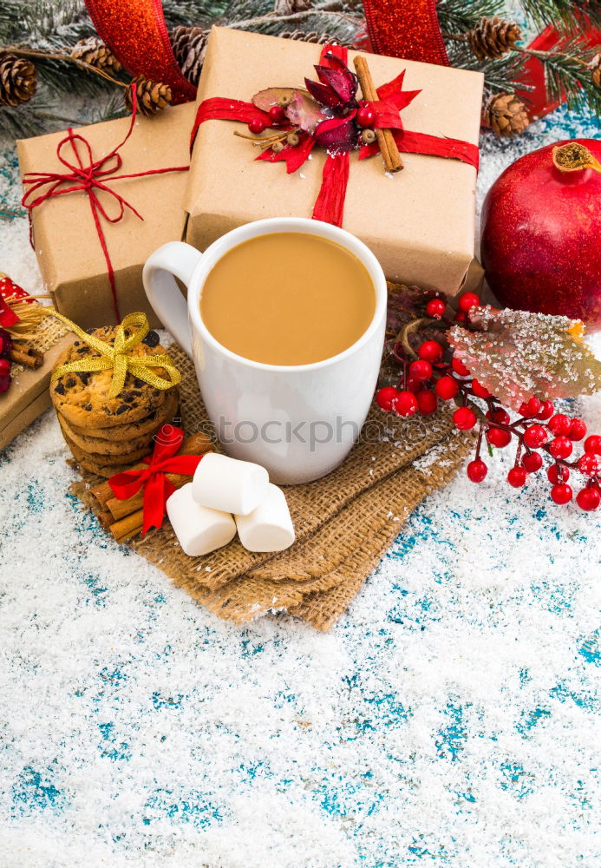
Compute the depth of the burlap cloth at pixel column 320, row 521 in camera coordinates. [inches]
Approximately 22.7 inches
Could you estimate how far the white ceramic mug at pixel column 260, row 391 is from the camera? [inches]
Approximately 20.8 inches
Tell me how far into the scene the yellow ribbon bow at pixel column 120, row 356 sits, measured from the camera. [inches]
Approximately 21.8 inches
Please report the distance between the lens and the kraft paper gift box at pixel column 375, row 200. [inches]
Approximately 23.1 inches
